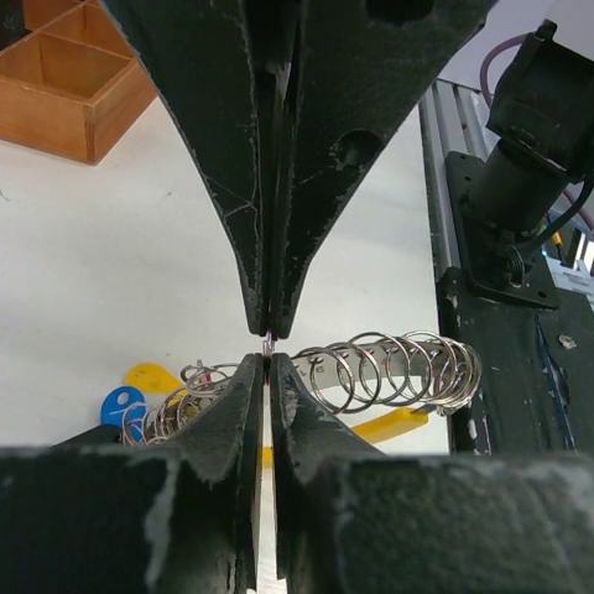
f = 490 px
1. If a spotlight crossed the photo starting at the left edge, would it light the wooden tray near <24, 87> before or after lighting the centre?
1. before
2. after
1
2. If the wrist camera were remounted upside down, on which side of the yellow tag near <150, 378> would the gripper show up in its photos, left or right?
1. left
2. right
1
